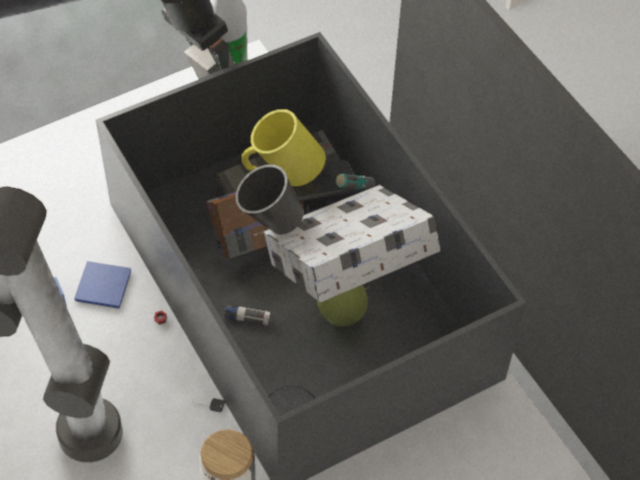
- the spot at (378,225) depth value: 6.6 feet
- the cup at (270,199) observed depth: 6.8 feet
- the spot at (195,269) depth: 7.2 feet
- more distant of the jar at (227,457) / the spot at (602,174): the spot at (602,174)
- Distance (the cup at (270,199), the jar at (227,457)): 1.4 feet
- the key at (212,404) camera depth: 6.7 feet
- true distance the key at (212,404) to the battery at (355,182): 1.4 feet
